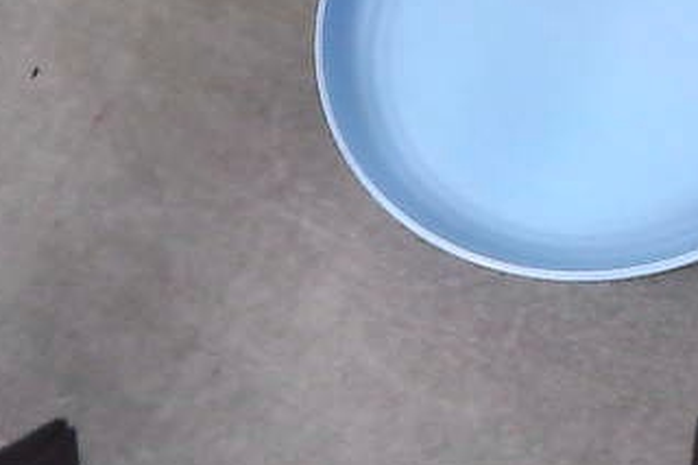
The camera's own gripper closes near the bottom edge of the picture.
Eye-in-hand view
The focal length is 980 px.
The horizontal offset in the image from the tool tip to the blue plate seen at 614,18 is 3.2 inches right.
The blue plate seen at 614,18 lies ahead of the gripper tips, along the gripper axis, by 10.0 inches.
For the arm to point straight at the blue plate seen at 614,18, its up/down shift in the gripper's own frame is 0.3 inches up.
